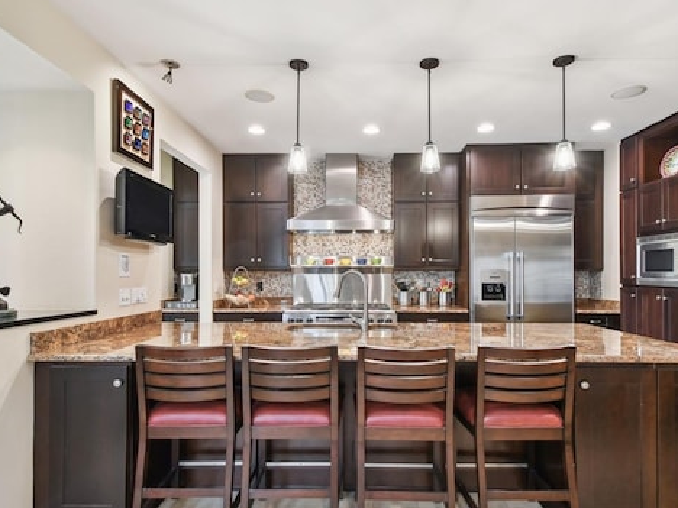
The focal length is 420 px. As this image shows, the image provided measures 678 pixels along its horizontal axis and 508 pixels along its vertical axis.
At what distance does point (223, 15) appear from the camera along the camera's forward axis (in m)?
2.16

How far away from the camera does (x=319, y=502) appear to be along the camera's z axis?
2.27 meters

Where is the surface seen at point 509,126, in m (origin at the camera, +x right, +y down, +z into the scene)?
(1.56, -1.16, 3.79)

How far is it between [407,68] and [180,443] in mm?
2642

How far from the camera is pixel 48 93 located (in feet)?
7.92

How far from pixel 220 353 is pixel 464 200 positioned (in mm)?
3393

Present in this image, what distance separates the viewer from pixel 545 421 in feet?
5.97

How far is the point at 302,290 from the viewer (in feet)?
15.4

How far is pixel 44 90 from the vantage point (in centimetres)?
240

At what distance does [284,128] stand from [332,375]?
2677 millimetres

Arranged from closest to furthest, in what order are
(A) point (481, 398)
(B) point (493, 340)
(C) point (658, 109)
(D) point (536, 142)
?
(A) point (481, 398)
(B) point (493, 340)
(C) point (658, 109)
(D) point (536, 142)

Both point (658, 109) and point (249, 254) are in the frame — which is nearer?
point (658, 109)

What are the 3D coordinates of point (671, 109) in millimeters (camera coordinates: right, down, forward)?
(2719, -1181, 3351)

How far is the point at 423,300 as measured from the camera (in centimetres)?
473

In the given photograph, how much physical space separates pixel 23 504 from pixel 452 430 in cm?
200

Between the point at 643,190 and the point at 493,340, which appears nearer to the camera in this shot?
the point at 493,340

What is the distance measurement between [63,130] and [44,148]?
15cm

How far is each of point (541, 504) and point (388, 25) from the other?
269cm

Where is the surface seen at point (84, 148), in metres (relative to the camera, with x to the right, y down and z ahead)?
(-1.43, -0.59, 2.40)

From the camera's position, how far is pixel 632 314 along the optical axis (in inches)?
154

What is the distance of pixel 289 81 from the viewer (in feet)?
9.46

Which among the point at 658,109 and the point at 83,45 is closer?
the point at 83,45

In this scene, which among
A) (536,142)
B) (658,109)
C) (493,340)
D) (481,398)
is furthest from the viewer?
(536,142)
